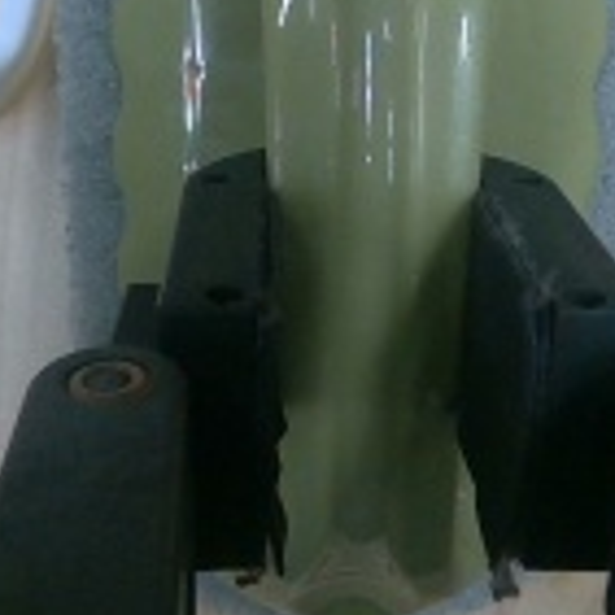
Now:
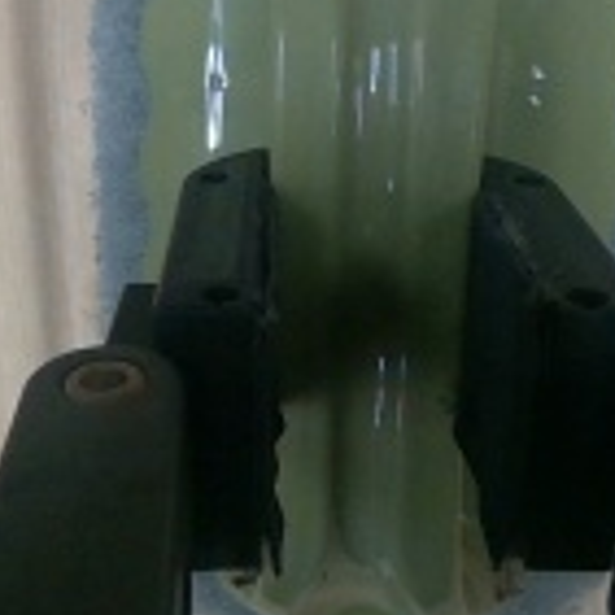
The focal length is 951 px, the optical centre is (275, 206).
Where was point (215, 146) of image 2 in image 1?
moved
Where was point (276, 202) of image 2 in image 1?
on the gripper
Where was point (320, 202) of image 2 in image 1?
moved
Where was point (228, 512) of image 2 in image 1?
on the gripper
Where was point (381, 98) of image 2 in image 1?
moved
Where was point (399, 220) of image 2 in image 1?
moved
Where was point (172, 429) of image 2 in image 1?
on the gripper
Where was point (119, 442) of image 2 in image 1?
on the gripper
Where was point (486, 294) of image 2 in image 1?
on the gripper
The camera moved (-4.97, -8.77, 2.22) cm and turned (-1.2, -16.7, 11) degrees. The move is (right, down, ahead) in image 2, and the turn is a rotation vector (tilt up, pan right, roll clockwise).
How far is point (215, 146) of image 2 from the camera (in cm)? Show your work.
Same point in image 1: it moved, so can't triangulate
Depth by eye ≈ 11.3 cm
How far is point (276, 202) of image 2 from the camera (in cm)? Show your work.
Same point in image 1: it moves with the camera, so can't triangulate
Depth by eye ≈ 9.7 cm
